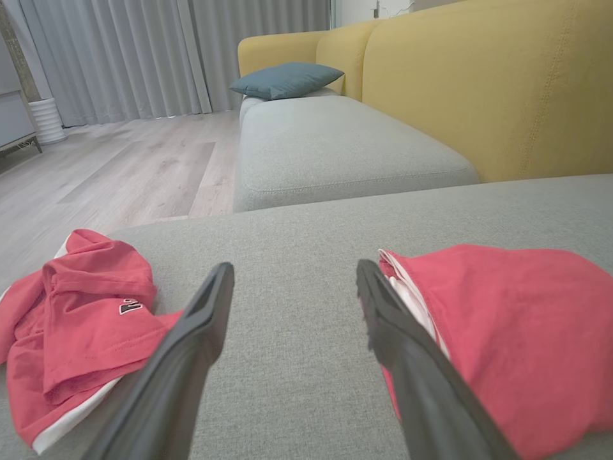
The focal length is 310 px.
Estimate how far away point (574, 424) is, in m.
0.18
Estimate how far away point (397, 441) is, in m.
0.20
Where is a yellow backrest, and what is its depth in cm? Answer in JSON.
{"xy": [527, 78], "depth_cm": 59.4}
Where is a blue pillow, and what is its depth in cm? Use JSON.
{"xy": [289, 80], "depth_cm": 162.1}
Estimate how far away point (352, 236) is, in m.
0.39
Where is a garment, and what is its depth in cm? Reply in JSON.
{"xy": [73, 329], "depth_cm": 24.5}
